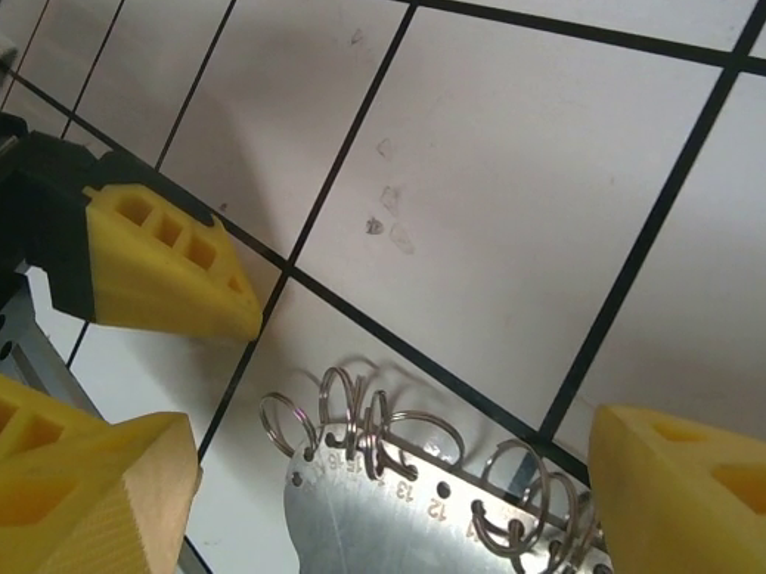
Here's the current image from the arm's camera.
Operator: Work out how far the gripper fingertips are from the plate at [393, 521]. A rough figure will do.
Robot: roughly 0.08 m
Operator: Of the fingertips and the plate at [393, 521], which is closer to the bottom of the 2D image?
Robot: the plate at [393, 521]
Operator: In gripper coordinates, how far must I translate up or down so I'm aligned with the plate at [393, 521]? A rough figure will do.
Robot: 0.07 m down
